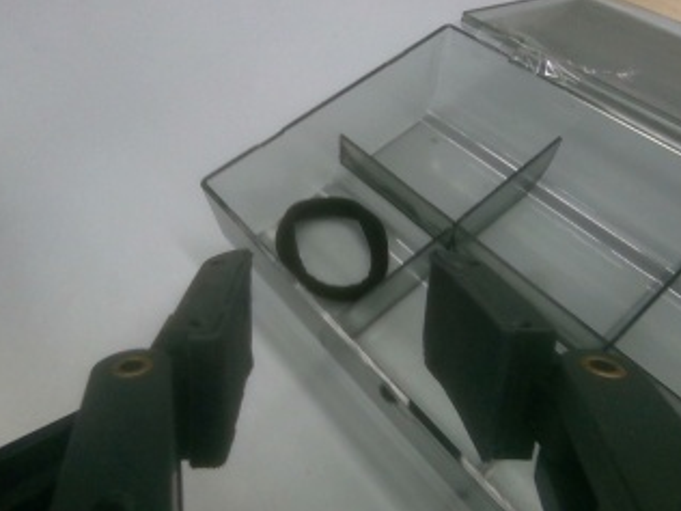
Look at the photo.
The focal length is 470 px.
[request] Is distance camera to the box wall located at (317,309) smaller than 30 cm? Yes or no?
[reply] yes
